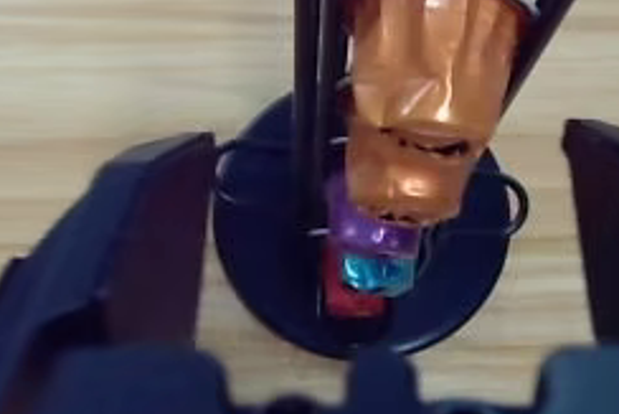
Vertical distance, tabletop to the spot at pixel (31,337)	19 centimeters
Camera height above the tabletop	27 centimeters
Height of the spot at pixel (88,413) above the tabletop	21 centimeters
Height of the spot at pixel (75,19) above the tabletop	0 centimeters
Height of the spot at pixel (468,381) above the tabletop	0 centimeters
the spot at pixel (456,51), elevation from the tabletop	17 centimeters
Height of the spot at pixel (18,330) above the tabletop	19 centimeters
